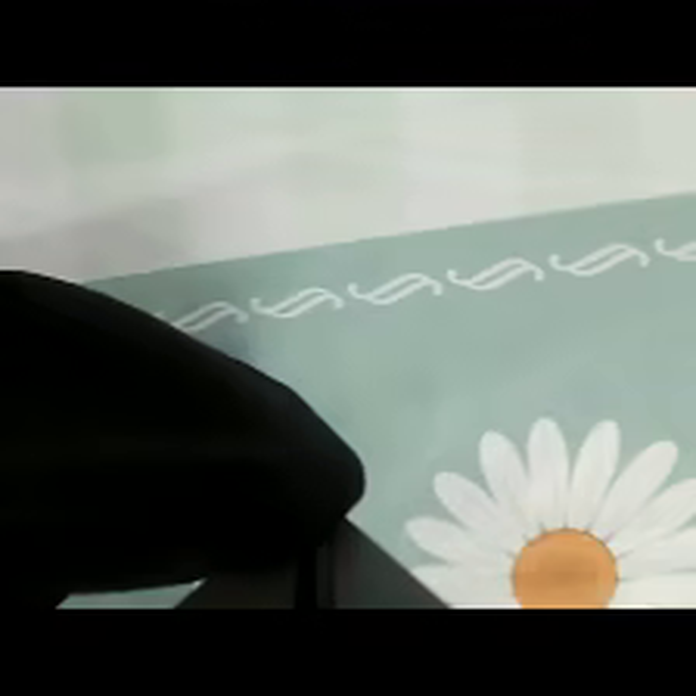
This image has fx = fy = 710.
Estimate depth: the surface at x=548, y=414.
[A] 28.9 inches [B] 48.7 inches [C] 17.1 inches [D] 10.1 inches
[D]
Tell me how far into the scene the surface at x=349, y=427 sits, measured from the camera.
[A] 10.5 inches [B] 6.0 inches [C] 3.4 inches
[A]
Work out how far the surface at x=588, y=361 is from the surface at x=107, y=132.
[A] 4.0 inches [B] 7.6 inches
[B]
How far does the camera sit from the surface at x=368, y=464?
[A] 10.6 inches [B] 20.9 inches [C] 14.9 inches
[A]
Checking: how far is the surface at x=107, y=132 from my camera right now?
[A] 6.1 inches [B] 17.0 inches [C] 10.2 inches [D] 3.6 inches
[C]
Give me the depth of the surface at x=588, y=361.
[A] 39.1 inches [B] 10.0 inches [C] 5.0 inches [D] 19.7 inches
[B]
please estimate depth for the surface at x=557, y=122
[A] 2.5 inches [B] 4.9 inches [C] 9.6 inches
[C]
